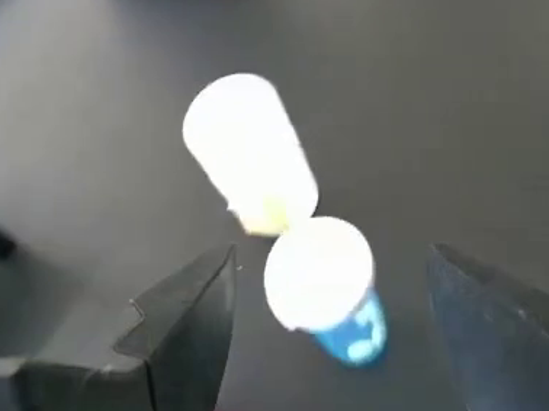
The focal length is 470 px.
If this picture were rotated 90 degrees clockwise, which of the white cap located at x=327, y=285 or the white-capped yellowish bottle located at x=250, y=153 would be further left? The white cap.
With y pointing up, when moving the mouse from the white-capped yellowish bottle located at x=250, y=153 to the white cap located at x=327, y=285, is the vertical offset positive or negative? Negative.
